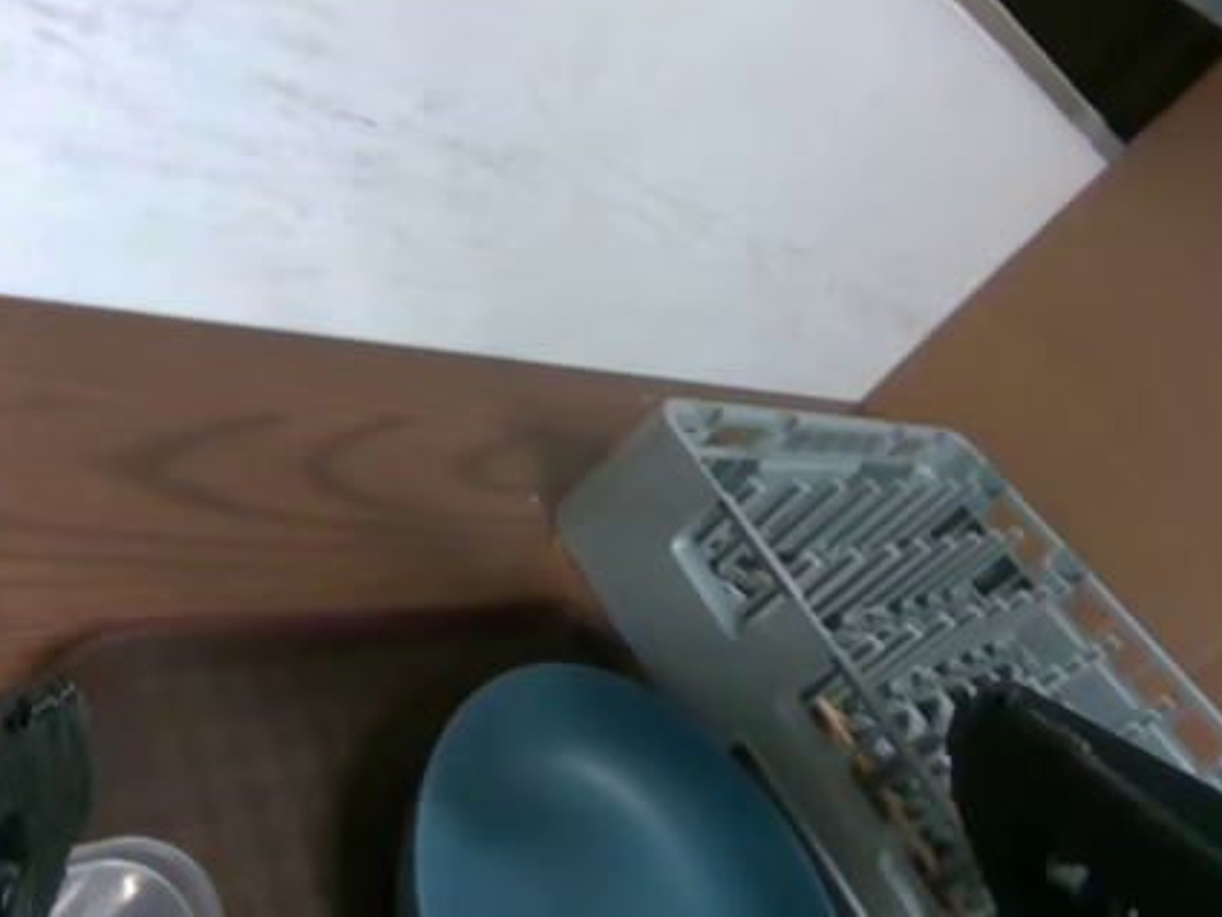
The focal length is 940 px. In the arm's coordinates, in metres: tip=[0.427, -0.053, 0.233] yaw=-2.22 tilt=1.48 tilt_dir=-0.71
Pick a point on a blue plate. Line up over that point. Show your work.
Blue plate: at (589, 814)
Where the gripper would land: below the image
Gap right in the image ≈ 0.185 m
Gap up in the image ≈ 0.184 m
Image right, in the arm's axes = (cos(yaw), sin(yaw)) = (cos(-2.22), sin(-2.22)) = (-0.605, -0.797)
Image up, in the arm's axes = (-sin(yaw), cos(yaw)) = (0.797, -0.605)
Move = gap right × image right + gap up × image up = 0.185 × (-0.605, -0.797) + 0.184 × (0.797, -0.605) = (0.035, -0.259) m
Goal = tip + move = (0.427, -0.053) + (0.035, -0.259) = (0.462, -0.312) m
Distance to move = √(0.035² + (-0.259)²) = 0.261 m
Lined up before the move (within 0.02 m)? 0.261 ≥ 0.02, so no
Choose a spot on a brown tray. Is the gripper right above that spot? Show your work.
Brown tray: at (269, 725)
Where the gripper would land: below the image
Gap right in the image ≈ 0.040 m
Gap up in the image ≈ 0.174 m
Image right, in the arm's axes = (cos(yaw), sin(yaw)) = (cos(-2.22), sin(-2.22)) = (-0.605, -0.797)
Image up, in the arm's axes = (-sin(yaw), cos(yaw)) = (0.797, -0.605)
Move = gap right × image right + gap up × image up = 0.040 × (-0.605, -0.797) + 0.174 × (0.797, -0.605) = (0.114, -0.137) m
Goal = tip + move = (0.427, -0.053) + (0.114, -0.137) = (0.541, -0.190) m
Distance to move = √(0.114² + (-0.137)²) = 0.178 m
Lined up (within 0.02 m)? 0.178 ≥ 0.02, so no
